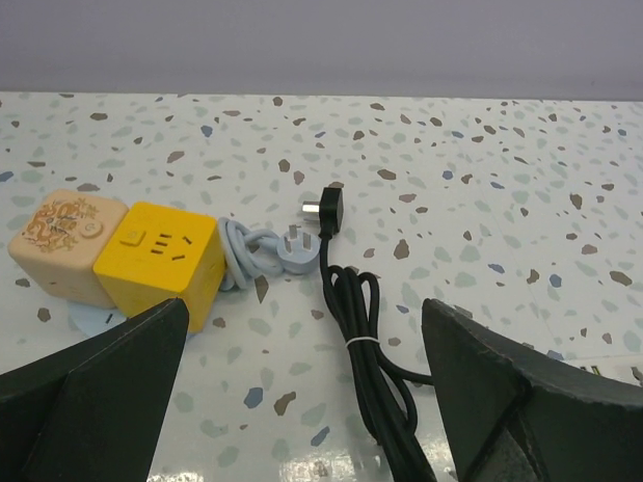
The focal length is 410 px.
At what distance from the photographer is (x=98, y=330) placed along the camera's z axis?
279 millimetres

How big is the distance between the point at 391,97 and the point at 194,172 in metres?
0.297

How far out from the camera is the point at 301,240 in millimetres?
338

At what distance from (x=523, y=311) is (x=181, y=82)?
18.79 inches

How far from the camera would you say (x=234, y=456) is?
0.263 metres

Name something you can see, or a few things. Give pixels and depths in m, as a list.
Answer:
- grey plug (295, 249): 0.340 m

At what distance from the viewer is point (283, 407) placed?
285 millimetres

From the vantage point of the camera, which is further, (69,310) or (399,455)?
(69,310)

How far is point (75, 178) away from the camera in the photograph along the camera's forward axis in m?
0.399

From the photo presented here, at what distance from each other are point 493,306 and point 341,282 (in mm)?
144

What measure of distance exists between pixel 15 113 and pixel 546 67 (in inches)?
26.97

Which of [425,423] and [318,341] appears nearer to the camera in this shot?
[425,423]

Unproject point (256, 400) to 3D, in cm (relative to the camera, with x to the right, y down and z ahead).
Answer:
(-4.6, 11.3, 28.7)

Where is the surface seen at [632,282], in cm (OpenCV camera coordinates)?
(30.2, 4.0, 38.6)

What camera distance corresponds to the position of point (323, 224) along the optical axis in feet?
1.196

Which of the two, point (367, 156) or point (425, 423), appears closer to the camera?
point (425, 423)

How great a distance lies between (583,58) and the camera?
57.0 centimetres

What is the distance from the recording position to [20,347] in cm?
29.3
